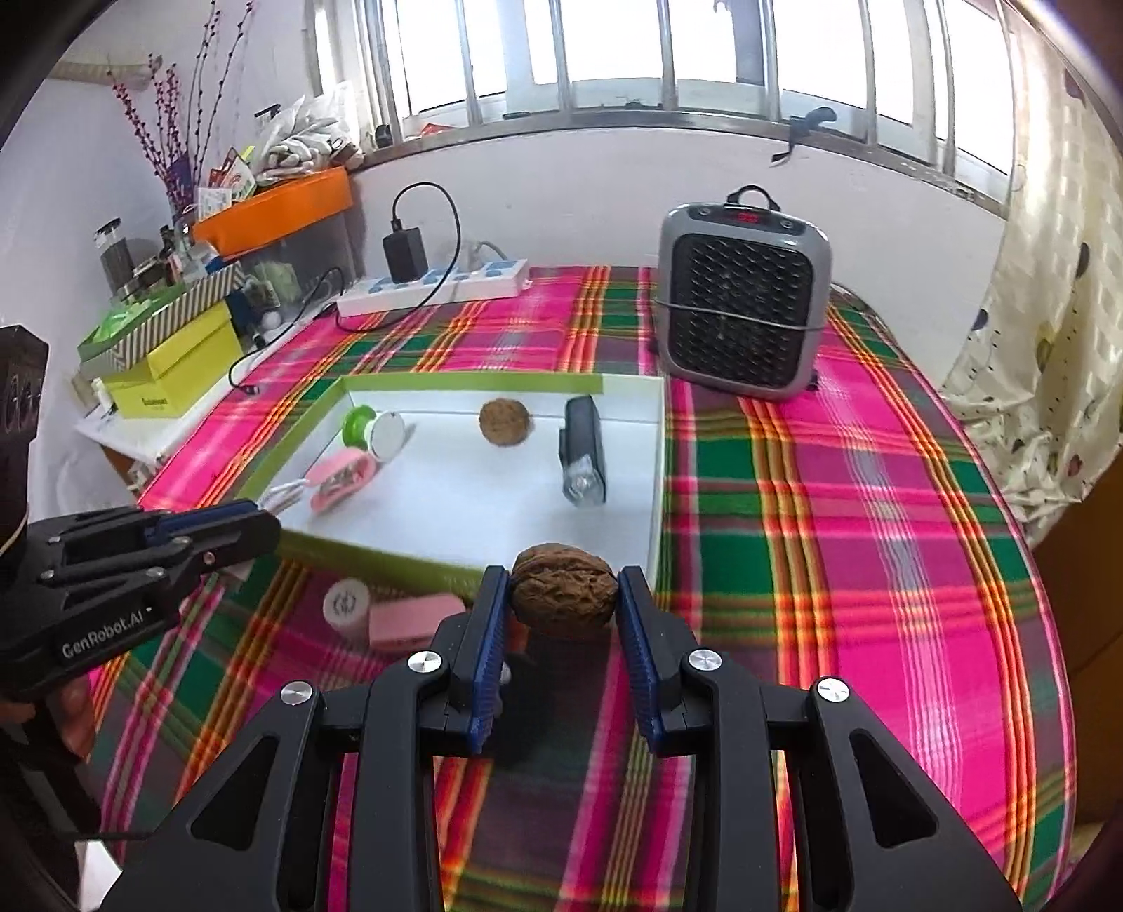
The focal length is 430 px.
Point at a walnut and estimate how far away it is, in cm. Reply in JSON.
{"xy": [563, 590], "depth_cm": 10.3}
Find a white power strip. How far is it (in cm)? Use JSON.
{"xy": [504, 276], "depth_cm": 44.9}
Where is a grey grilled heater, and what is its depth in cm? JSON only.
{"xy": [742, 296], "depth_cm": 23.7}
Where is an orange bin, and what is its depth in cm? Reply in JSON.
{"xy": [290, 207], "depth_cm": 42.8}
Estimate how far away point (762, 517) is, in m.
0.212
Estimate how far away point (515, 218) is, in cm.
54.6
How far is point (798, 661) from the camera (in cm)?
15.4
